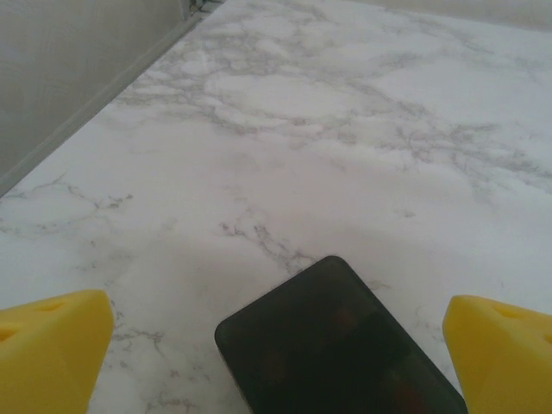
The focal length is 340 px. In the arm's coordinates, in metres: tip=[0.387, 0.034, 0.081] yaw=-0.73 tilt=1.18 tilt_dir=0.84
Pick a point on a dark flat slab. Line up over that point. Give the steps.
Dark flat slab: pixel (332, 344)
Spot straight below the gripper: (277, 354)
Error right in the image ≈ 0.021 m
Error up in the image ≈ 0.004 m
Image right, in the arm's axes = (cos(yaw), sin(yaw)) = (cos(-0.73), sin(-0.73)) = (0.745, -0.667)
Image up, in the arm's axes = (-sin(yaw), cos(yaw)) = (0.667, 0.745)
Move = error right × image right + error up × image up = 0.021 × (0.745, -0.667) + 0.004 × (0.667, 0.745) = (0.018, -0.011) m
New position = tip + move = (0.387, 0.034) + (0.018, -0.011) = (0.405, 0.023) m
Length of the move = √(0.018² + (-0.011)²) = 0.021 m
Already lined up (within 0.02 m)? 0.021 ≥ 0.02, so no
